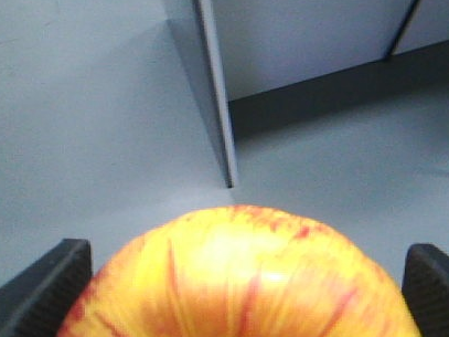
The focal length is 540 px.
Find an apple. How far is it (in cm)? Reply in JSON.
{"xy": [238, 316], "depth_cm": 9.1}
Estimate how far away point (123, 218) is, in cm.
148.4
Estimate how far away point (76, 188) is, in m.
1.552
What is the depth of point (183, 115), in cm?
169.1
